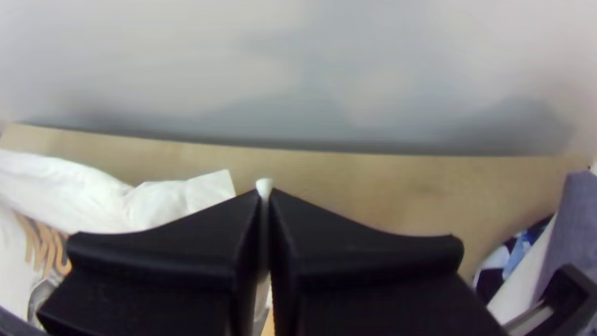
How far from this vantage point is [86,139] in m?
0.354

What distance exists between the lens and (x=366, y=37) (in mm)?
224

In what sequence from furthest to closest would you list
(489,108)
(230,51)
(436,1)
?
(489,108)
(230,51)
(436,1)

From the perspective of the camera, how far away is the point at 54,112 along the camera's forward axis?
0.365 m

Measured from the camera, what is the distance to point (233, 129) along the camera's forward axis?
361mm

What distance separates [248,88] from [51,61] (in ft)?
0.977

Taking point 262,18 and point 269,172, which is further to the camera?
point 269,172

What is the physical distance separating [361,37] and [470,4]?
108 millimetres

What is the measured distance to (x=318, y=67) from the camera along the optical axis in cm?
26.0

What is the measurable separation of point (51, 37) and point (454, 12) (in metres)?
0.449

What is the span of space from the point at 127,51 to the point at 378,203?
1.034ft

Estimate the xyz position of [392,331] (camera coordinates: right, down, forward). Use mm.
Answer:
(14, 24, 34)

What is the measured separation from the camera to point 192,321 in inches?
1.31

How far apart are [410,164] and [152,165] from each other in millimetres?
305

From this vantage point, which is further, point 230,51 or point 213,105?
point 213,105

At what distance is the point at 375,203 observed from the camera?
27.4cm

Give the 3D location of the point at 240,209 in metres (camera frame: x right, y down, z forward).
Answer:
(-0.016, 0.012, 0.076)

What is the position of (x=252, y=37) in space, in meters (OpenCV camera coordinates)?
(-0.040, -0.118, 0.233)

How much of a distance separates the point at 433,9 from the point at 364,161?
168 millimetres

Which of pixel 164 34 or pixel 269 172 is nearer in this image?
pixel 164 34

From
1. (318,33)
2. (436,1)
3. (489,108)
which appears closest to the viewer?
(436,1)

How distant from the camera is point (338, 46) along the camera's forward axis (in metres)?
0.236

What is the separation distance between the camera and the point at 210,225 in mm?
61
